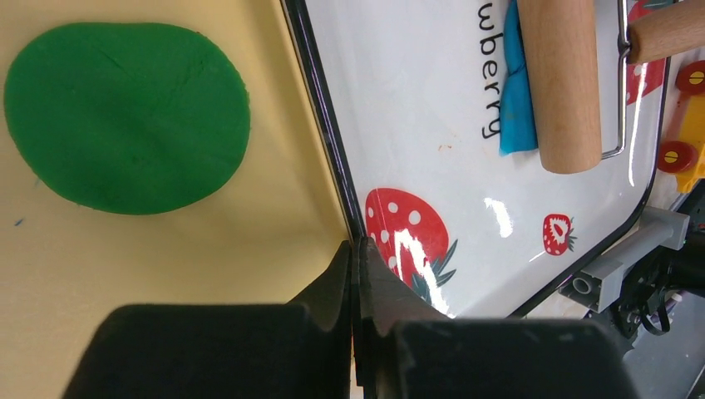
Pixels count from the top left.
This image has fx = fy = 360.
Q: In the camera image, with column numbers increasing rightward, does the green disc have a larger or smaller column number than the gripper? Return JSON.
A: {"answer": "smaller"}
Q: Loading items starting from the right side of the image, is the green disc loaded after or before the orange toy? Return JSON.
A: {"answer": "after"}
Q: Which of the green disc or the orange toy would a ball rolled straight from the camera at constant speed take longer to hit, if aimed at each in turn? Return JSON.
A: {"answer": "the orange toy"}
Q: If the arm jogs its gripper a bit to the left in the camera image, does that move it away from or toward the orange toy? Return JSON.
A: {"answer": "away from"}
